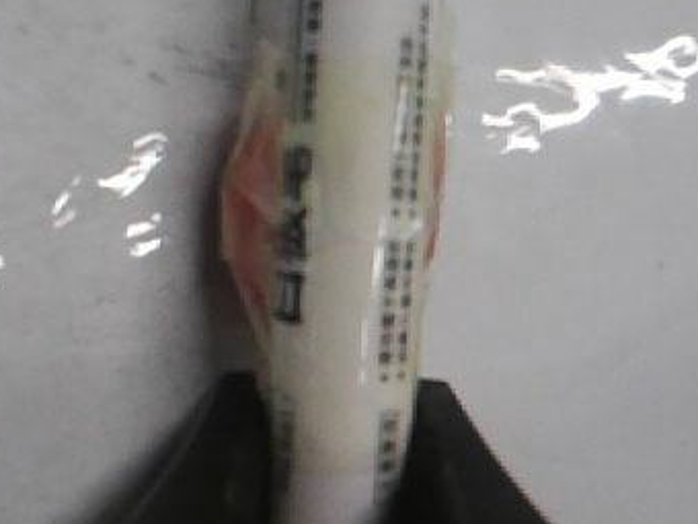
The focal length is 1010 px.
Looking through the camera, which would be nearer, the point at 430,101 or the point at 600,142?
the point at 430,101

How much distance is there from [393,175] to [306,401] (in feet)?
0.076

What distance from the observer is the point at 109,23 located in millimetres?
119

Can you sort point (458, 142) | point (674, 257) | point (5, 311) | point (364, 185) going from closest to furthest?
point (364, 185), point (5, 311), point (458, 142), point (674, 257)

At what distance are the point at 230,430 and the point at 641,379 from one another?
8.6cm

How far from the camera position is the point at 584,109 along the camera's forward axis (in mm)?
151

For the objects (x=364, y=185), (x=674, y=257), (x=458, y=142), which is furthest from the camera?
(x=674, y=257)

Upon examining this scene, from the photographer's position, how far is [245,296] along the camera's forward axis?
0.110 metres

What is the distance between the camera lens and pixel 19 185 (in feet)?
0.385

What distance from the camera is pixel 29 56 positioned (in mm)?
115

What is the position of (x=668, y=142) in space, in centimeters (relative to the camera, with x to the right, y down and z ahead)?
(5.0, -1.9, 15.9)

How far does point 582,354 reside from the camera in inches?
6.19

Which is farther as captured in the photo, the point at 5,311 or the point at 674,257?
the point at 674,257

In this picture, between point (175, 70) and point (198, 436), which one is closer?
point (198, 436)

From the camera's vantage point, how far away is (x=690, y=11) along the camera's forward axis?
0.518 feet

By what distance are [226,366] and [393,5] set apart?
0.188 ft

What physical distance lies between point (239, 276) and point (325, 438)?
0.021 metres

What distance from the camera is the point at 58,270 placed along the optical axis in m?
0.121

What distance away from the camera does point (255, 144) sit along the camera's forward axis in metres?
0.108

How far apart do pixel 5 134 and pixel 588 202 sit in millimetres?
85

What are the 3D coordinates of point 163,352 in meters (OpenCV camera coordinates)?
(-0.023, 0.011, 0.128)

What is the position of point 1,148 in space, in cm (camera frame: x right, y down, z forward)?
(-4.0, -1.3, 11.6)
